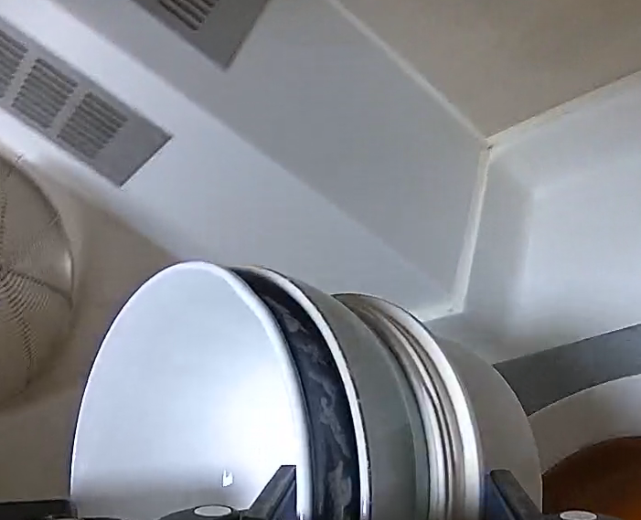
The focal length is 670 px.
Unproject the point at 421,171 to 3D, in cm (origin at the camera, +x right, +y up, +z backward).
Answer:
(6.9, 6.1, -46.2)

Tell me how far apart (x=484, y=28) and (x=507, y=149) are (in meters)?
0.106

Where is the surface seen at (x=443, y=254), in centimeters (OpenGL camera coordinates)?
(8.3, 0.4, -45.6)

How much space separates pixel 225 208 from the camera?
0.431 meters

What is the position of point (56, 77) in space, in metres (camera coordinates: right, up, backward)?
(-0.155, 0.107, -0.365)

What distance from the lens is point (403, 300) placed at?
18.42 inches

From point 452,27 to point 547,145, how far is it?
11.7 cm

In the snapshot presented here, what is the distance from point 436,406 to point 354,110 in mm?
315

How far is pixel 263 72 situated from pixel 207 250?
0.140m

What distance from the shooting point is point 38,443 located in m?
0.392

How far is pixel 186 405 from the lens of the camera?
0.647 feet

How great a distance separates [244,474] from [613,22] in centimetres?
36.2

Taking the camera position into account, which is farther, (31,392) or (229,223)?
(229,223)

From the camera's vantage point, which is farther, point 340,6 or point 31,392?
point 340,6

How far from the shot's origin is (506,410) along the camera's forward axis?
0.167 metres

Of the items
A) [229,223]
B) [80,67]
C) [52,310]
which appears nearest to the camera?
[80,67]

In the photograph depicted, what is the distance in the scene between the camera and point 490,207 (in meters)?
0.491

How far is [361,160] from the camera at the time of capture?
1.404ft

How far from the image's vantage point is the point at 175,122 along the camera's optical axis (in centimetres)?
37.6

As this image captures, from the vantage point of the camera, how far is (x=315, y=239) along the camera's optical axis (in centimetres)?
43.5

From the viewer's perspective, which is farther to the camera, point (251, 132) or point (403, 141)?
point (403, 141)

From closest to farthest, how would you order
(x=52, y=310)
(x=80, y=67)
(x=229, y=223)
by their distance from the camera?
1. (x=80, y=67)
2. (x=52, y=310)
3. (x=229, y=223)
